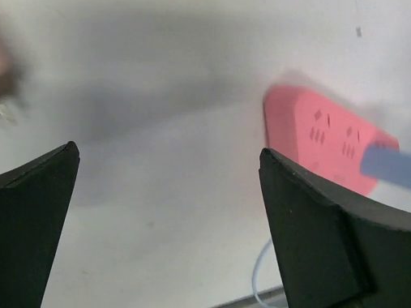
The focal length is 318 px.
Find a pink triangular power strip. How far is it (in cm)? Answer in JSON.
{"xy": [319, 130], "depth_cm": 23.6}
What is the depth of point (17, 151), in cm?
18.8
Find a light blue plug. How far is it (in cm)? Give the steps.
Pixel: (400, 168)
Edges: (396, 185), (408, 153)
Apparent size = √((408 − 396)² + (185 − 153)²) = 34 px
Actual size ≈ 2.6 cm
Depth = focal length × actual size ÷ apparent size = 318 × 2.6 ÷ 34 = 24.3 cm
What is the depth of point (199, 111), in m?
0.23
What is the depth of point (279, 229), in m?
0.12
